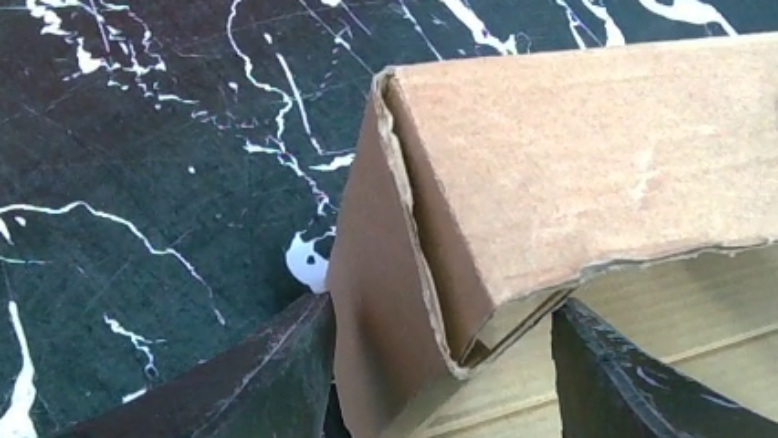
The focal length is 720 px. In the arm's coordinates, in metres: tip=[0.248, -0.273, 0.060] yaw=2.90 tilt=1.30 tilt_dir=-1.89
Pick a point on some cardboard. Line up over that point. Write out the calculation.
Cardboard: pixel (512, 179)
Where the gripper would land: (439, 315)
Gap right in the picture ~ 0.000 m
Gap up in the picture ~ 0.010 m
Picture right, in the arm's axes = (cos(yaw), sin(yaw)) = (cos(2.90), sin(2.90)) = (-0.971, 0.239)
Picture up, in the arm's axes = (-sin(yaw), cos(yaw)) = (-0.239, -0.971)
Move = gap right * picture right + gap up * picture up = 0.000 * (-0.971, 0.239) + 0.010 * (-0.239, -0.971) = (-0.002, -0.010) m
New position = tip + move = (0.248, -0.273) + (-0.002, -0.010) = (0.246, -0.283) m
Distance to move = sqrt((-0.002)**2 + (-0.010)**2) = 0.010 m
Lined up already (within 0.02 m)? 0.010 < 0.02, so yes
